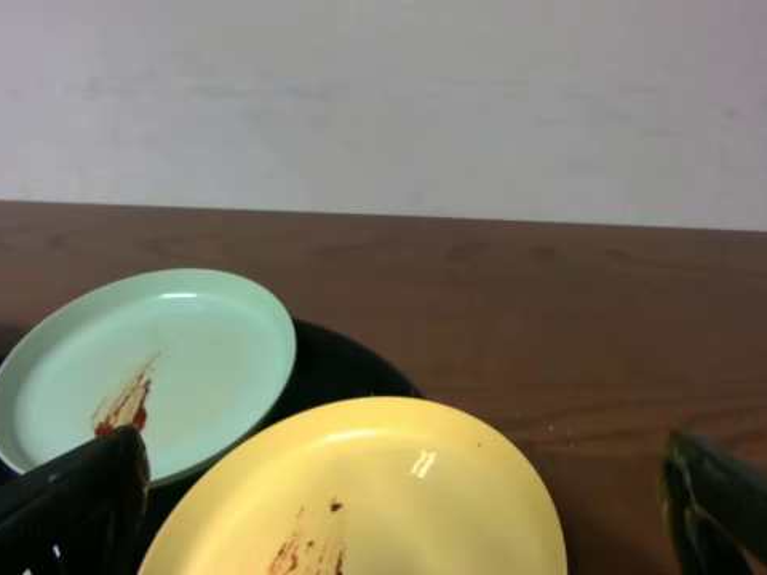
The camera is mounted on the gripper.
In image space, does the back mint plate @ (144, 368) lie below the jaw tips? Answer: no
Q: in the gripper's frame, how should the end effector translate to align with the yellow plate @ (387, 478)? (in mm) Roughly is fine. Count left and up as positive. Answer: [5, -123]
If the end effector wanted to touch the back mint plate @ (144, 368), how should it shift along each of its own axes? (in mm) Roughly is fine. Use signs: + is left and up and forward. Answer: [166, -118, 211]
